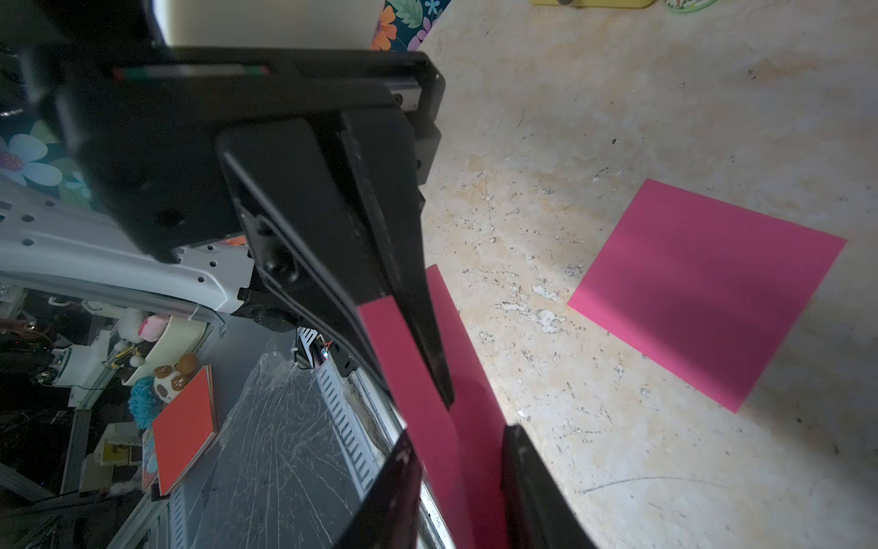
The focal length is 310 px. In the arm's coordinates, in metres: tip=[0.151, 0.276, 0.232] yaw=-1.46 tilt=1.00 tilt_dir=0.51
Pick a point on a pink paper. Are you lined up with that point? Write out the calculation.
Pink paper: at (702, 279)
Spot straight below the gripper: (587, 429)
Offset right in the picture ≈ 0.110 m
Offset up in the picture ≈ 0.108 m
Picture right, in the arm's axes = (cos(yaw), sin(yaw)) = (cos(-1.46), sin(-1.46)) = (0.111, -0.994)
Picture up, in the arm's axes = (-sin(yaw), cos(yaw)) = (0.994, 0.111)
Move = offset right × picture right + offset up × picture up = 0.110 × (0.111, -0.994) + 0.108 × (0.994, 0.111) = (0.120, -0.097) m
New position = tip + move = (0.151, 0.276) + (0.120, -0.097) = (0.271, 0.179) m
Distance to move = √(0.120² + (-0.097)²) = 0.154 m
Lined up (within 0.02 m)? 0.154 ≥ 0.02, so no
